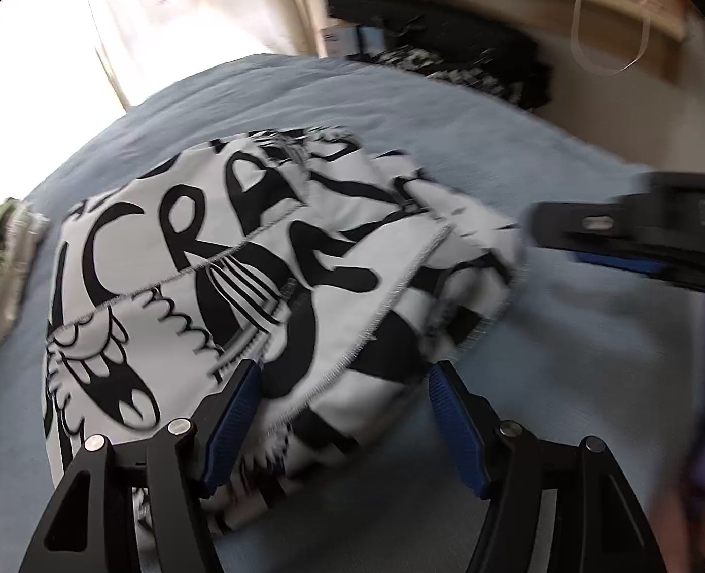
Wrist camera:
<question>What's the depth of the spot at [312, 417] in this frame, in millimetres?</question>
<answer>About 100 mm from the camera.</answer>
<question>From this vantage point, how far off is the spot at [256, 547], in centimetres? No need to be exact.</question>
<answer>The camera is 11 cm from the spot at [256, 547].</answer>
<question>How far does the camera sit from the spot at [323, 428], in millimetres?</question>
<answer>I'd say 100 mm.</answer>
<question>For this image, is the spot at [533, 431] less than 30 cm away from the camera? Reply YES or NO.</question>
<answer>YES</answer>
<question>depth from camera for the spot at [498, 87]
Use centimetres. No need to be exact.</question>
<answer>Looks like 67 cm.</answer>
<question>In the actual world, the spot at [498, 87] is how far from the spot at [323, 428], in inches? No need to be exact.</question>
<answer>It comes to 37 in.</answer>
